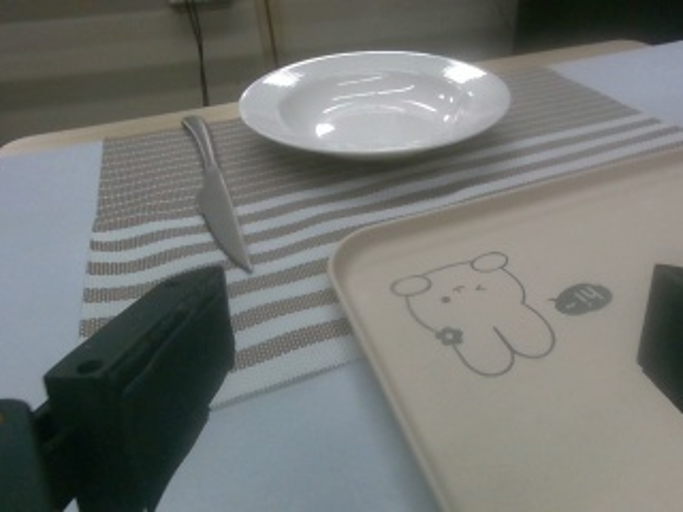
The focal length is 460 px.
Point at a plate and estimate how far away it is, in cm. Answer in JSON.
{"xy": [363, 103], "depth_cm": 41.0}
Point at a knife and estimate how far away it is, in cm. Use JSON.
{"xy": [216, 208], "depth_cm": 29.1}
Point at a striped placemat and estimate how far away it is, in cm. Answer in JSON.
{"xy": [306, 197], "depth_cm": 30.5}
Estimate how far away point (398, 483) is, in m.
0.161
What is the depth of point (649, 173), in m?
0.319
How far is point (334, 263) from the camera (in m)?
0.232
